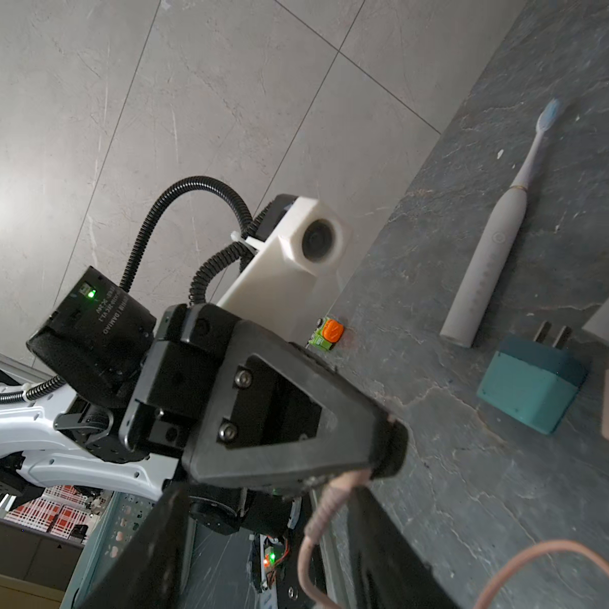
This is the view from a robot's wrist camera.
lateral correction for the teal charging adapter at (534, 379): Right.
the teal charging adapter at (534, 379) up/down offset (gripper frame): 0.038 metres down.
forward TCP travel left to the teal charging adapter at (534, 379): 0.100 metres.
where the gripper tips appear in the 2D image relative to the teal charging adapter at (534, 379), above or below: Below.
